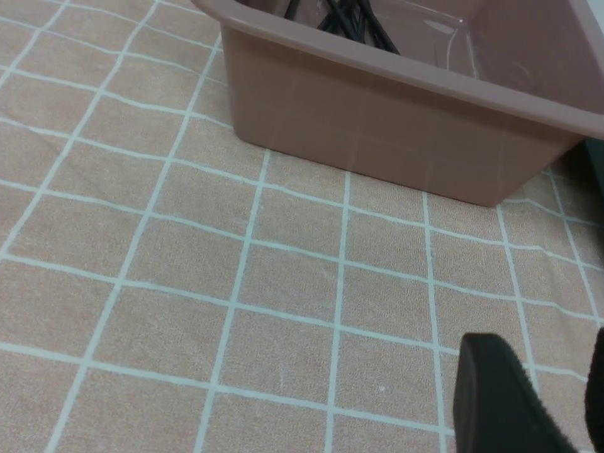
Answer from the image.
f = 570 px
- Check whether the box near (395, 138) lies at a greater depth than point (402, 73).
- Yes
